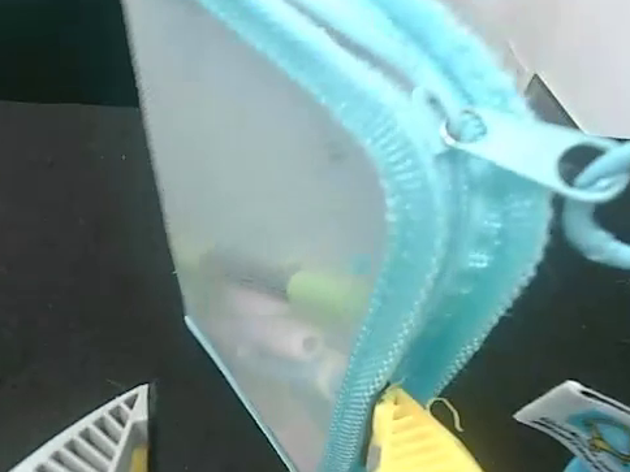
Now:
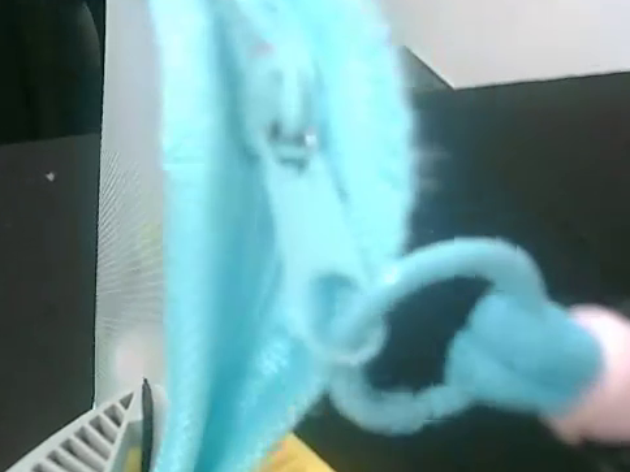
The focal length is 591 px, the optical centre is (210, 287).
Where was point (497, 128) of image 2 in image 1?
out of view
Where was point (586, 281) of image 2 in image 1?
out of view
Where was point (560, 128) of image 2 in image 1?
out of view
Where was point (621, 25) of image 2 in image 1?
out of view
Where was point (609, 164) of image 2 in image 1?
out of view
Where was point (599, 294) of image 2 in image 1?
out of view
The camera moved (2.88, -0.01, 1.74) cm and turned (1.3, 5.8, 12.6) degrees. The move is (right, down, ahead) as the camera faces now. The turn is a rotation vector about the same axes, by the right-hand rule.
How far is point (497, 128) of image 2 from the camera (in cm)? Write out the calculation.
Same point in image 1: out of view, so can't triangulate
Depth: about 44.8 cm
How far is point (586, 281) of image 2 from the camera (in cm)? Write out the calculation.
Same point in image 1: out of view, so can't triangulate
Depth: about 33.6 cm
